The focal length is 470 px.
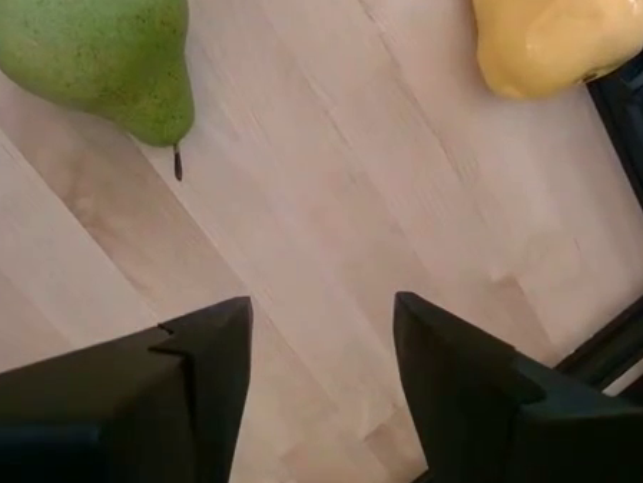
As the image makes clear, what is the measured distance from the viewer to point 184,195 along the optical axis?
243mm

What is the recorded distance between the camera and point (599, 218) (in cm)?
32.9

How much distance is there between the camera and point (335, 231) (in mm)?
273

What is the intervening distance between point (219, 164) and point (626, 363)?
1.000ft

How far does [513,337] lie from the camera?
326 mm

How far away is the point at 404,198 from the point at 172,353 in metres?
0.233

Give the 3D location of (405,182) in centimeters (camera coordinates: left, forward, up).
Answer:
(-4.9, 28.1, 3.5)

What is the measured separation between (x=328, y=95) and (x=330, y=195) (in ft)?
0.182

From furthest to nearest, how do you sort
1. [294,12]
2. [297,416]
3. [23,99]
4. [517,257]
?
[517,257] → [297,416] → [294,12] → [23,99]

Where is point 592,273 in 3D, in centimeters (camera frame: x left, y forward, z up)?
(-18.5, 33.6, -2.2)

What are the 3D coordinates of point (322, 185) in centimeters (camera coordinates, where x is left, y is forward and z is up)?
(0.0, 26.6, 3.2)

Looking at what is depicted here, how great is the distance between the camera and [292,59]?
24.8 centimetres

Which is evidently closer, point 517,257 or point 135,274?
point 135,274

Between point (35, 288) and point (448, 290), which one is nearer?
point (35, 288)

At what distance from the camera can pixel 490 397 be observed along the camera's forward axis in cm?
6.7

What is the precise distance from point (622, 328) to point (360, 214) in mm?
214

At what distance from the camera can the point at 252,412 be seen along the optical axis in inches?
10.86

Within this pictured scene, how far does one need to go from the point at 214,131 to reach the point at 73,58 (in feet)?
0.293

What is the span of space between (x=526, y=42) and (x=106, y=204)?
22.6cm

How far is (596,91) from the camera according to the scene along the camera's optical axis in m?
0.304

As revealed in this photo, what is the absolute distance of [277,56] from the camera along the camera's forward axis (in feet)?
0.807

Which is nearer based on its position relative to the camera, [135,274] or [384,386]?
[135,274]

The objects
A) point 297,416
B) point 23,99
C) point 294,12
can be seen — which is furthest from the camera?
point 297,416
